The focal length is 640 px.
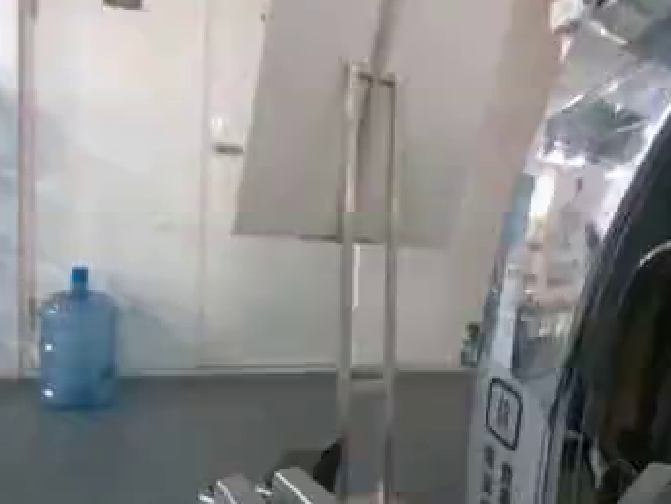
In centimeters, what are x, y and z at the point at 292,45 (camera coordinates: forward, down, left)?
(134.3, -41.4, 7.9)

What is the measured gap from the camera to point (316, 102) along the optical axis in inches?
54.71

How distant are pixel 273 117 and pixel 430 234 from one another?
1.636ft

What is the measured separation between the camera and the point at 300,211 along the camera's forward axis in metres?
1.427

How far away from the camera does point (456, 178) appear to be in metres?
1.600

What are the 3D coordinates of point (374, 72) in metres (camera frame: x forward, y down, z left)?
(1.438, -0.394, -0.092)

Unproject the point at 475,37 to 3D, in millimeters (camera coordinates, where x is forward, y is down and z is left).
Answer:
(1533, -514, -341)

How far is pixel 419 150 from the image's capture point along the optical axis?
60.44 inches

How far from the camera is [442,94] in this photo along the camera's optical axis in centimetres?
152.8

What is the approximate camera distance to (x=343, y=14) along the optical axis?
4.511 ft

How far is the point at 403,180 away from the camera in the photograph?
1.534 meters

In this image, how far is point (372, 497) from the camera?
1.584 m

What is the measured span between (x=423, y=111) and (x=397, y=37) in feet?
0.576

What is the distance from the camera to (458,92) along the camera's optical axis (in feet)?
5.071
